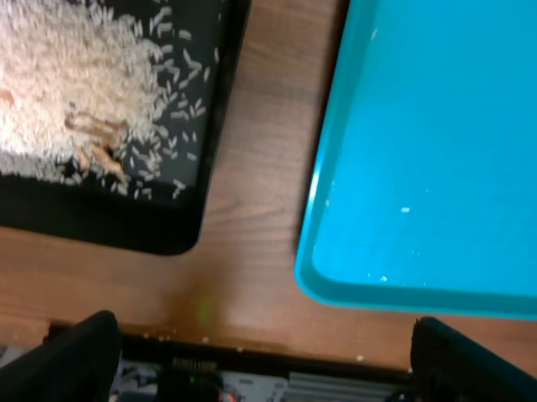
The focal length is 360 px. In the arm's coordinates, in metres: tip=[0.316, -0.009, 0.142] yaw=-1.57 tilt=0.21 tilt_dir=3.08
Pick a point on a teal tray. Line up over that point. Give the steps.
Teal tray: pixel (463, 221)
Going straight down, the gripper lands at: (270, 102)
Offset right in the picture ≈ 0.144 m
Offset up in the picture ≈ -0.091 m
Picture right, in the arm's axes = (cos(yaw), sin(yaw)) = (cos(-1.57), sin(-1.57)) = (0.001, -1.000)
Picture up, in the arm's axes = (-sin(yaw), cos(yaw)) = (1.000, 0.001)
Move = offset right · picture right + offset up · picture up = 0.144 · (0.001, -1.000) + (-0.091) · (1.000, 0.001) = (-0.091, -0.144) m
New position = tip + move = (0.316, -0.009) + (-0.091, -0.144) = (0.225, -0.153) m
Length of the move = √((-0.091)² + (-0.144)²) = 0.170 m
Lined up to begin with (within 0.02 m)? 0.170 ≥ 0.02, so no
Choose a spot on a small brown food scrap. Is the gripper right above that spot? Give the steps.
Small brown food scrap: pixel (107, 163)
Going straight down, the gripper lands at: (270, 102)
Offset right in the picture ≈ -0.104 m
Offset up in the picture ≈ -0.040 m
Picture right, in the arm's axes = (cos(yaw), sin(yaw)) = (cos(-1.57), sin(-1.57)) = (0.001, -1.000)
Picture up, in the arm's axes = (-sin(yaw), cos(yaw)) = (1.000, 0.001)
Move = offset right · picture right + offset up · picture up = -0.104 · (0.001, -1.000) + (-0.040) · (1.000, 0.001) = (-0.040, 0.104) m
New position = tip + move = (0.316, -0.009) + (-0.040, 0.104) = (0.276, 0.095) m
Length of the move = √((-0.040)² + 0.104²) = 0.111 m
Lined up (within 0.02 m)? 0.111 ≥ 0.02, so no
